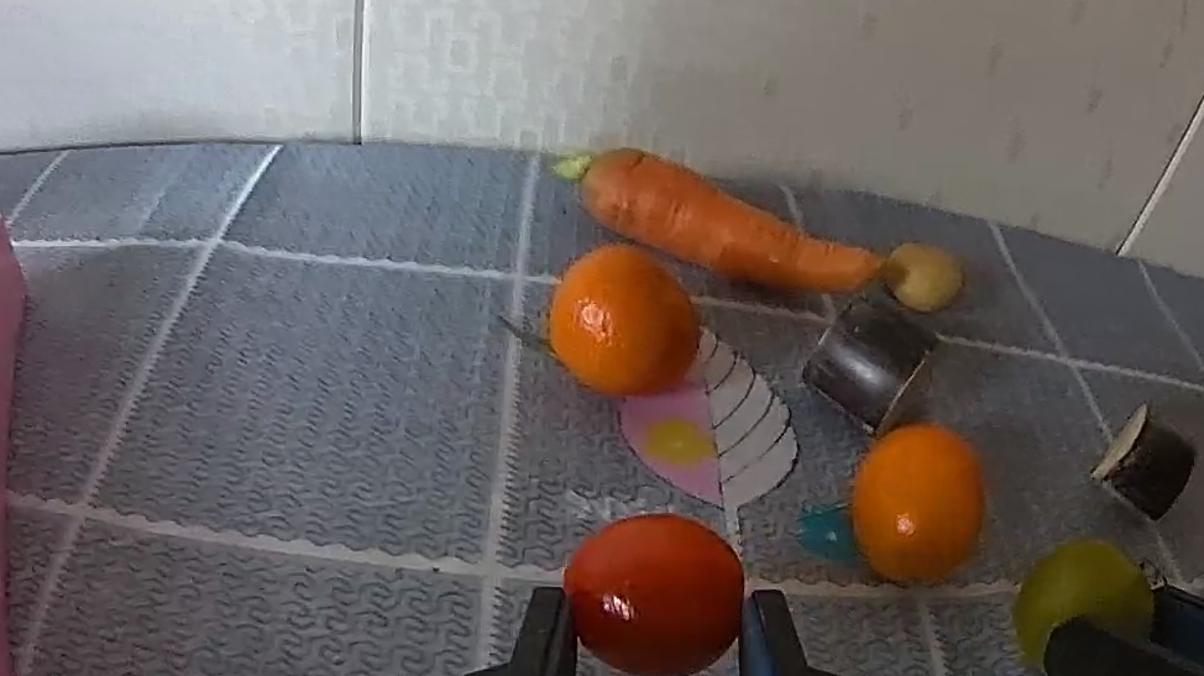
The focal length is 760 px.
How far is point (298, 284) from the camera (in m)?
0.214
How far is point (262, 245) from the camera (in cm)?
22.3
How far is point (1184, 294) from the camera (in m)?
0.352
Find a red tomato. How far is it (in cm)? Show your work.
Pixel: (657, 588)
Opposite edges: (566, 595), (743, 595)
Apparent span = 743 - 566 = 177 px
Actual span ~ 2.9 cm
Depth = focal length * actual span / apparent span = 760 * 2.9 / 177 = 12.5 cm
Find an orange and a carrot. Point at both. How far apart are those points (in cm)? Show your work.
Orange: at (917, 488), depth ~ 17.0 cm
Carrot: at (649, 198), depth ~ 24.5 cm
Offset across the image ~ 10.9 cm
Depth offset = 24.5 - 17.0 = 7.5 cm
Distance = sqrt(offset across the image**2 + depth offset**2) = sqrt(10.9**2 + 7.5**2) = 13.2 cm
